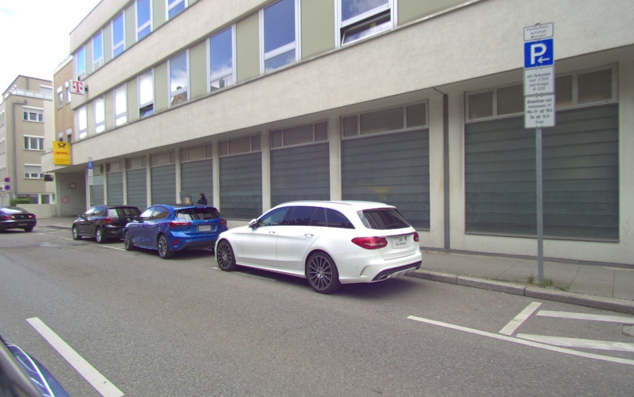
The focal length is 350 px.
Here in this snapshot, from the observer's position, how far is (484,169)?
840 cm

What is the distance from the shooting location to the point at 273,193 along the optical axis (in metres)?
13.3

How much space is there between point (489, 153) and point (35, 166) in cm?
4208

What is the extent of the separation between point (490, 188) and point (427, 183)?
1.56 metres

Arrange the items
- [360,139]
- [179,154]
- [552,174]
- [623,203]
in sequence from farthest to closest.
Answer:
[179,154] → [360,139] → [552,174] → [623,203]

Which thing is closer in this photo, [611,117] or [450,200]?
[611,117]

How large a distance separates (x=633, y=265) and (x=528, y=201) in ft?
6.91

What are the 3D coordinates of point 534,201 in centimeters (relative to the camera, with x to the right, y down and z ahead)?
(479, 6, 775)

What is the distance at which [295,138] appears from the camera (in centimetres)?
1242

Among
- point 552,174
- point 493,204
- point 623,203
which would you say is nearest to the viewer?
point 623,203

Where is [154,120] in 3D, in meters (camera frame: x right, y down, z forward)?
(-7.98, -3.74, 17.43)

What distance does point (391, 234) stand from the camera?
530 cm

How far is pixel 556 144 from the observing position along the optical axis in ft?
24.4

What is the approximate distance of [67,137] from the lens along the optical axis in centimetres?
3036

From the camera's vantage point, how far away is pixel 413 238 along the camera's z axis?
227 inches

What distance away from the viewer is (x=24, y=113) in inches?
1377

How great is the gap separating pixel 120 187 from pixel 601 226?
79.8ft

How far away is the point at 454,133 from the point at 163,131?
13.5 metres

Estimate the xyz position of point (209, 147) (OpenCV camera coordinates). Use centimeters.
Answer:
(-489, -226, 1610)

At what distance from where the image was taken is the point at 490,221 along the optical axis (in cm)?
837

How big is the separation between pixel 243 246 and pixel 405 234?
325cm

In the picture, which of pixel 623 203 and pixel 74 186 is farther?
pixel 74 186

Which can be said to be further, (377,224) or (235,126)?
(235,126)
